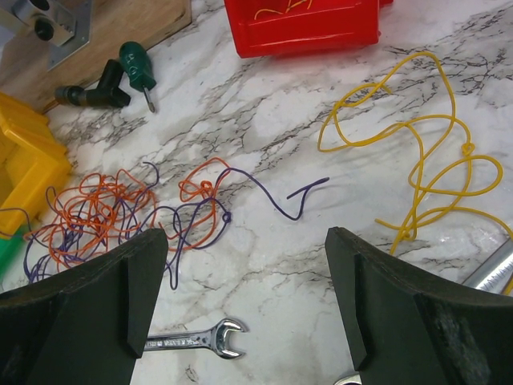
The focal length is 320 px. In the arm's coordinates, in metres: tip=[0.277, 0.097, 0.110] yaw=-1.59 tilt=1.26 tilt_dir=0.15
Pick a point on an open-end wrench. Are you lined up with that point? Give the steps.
Open-end wrench: pixel (212, 338)
Where the gripper would land if lowered vertically: (313, 260)
Offset right in the image ≈ -0.085 m
Offset up in the image ≈ -0.055 m
Image right, in the arm's axes = (cos(yaw), sin(yaw)) = (cos(-1.59), sin(-1.59)) = (-0.019, -1.000)
Image up, in the arm's axes = (-sin(yaw), cos(yaw)) = (1.000, -0.019)
Move = offset right × image right + offset up × image up = -0.085 × (-0.019, -1.000) + (-0.055) × (1.000, -0.019) = (-0.053, 0.086) m
New position = tip + move = (0.277, 0.097) + (-0.053, 0.086) = (0.224, 0.183) m
Length of the move = √((-0.053)² + 0.086²) = 0.101 m
Lined up (within 0.02 m)? 0.101 ≥ 0.02, so no
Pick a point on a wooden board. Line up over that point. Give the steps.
Wooden board: pixel (145, 22)
Where the gripper would land if lowered vertically: (313, 260)
Offset right in the image ≈ -0.188 m
Offset up in the image ≈ 0.307 m
Image right, in the arm's axes = (cos(yaw), sin(yaw)) = (cos(-1.59), sin(-1.59)) = (-0.019, -1.000)
Image up, in the arm's axes = (-sin(yaw), cos(yaw)) = (1.000, -0.019)
Move = offset right × image right + offset up × image up = -0.188 × (-0.019, -1.000) + 0.307 × (1.000, -0.019) = (0.311, 0.182) m
New position = tip + move = (0.277, 0.097) + (0.311, 0.182) = (0.588, 0.279) m
Length of the move = √(0.311² + 0.182²) = 0.360 m
Lined up before moving (within 0.02 m)? 0.360 ≥ 0.02, so no
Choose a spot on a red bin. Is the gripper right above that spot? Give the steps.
Red bin: pixel (333, 24)
Where the gripper would land if lowered vertically: (313, 260)
Offset right in the image ≈ 0.044 m
Offset up in the image ≈ 0.161 m
Image right, in the arm's axes = (cos(yaw), sin(yaw)) = (cos(-1.59), sin(-1.59)) = (-0.019, -1.000)
Image up, in the arm's axes = (-sin(yaw), cos(yaw)) = (1.000, -0.019)
Move = offset right × image right + offset up × image up = 0.044 × (-0.019, -1.000) + 0.161 × (1.000, -0.019) = (0.160, -0.047) m
New position = tip + move = (0.277, 0.097) + (0.160, -0.047) = (0.437, 0.050) m
Length of the move = √(0.160² + (-0.047)²) = 0.167 m
Lined up (within 0.02 m)? 0.167 ≥ 0.02, so no
